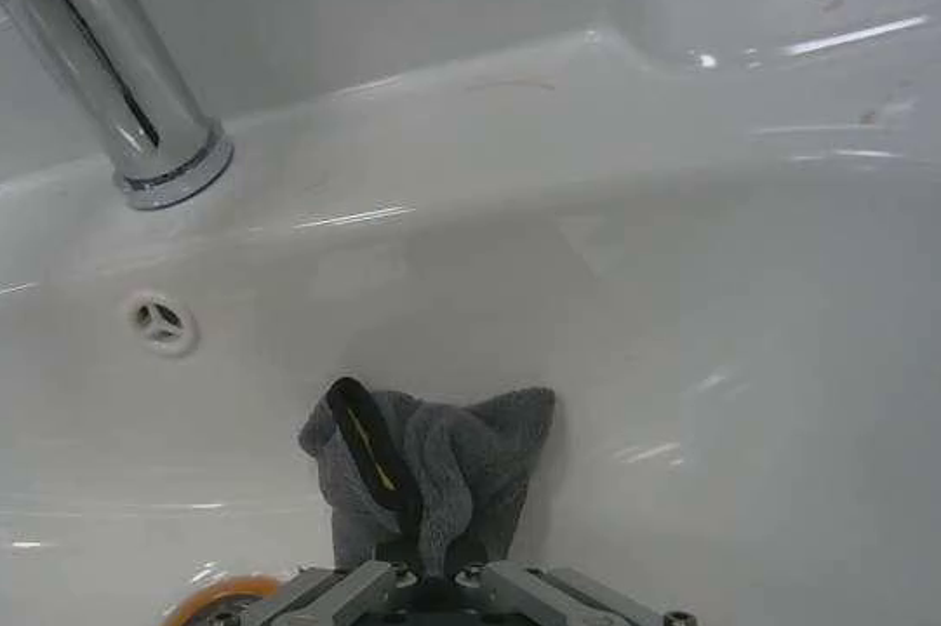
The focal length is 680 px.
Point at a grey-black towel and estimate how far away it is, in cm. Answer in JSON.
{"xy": [437, 447], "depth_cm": 20.7}
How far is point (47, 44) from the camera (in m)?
0.23
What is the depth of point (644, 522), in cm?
22.3
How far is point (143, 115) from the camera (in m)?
0.25
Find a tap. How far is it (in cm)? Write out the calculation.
Pixel: (124, 80)
Opposite edges: (74, 96), (161, 41)
Apparent span = sqrt((161 - 74)**2 + (96 - 41)**2) = 103 px
Actual span ~ 3.7 cm
Distance = focal length * actual span / apparent span = 680 * 3.7 / 103 = 24.4 cm
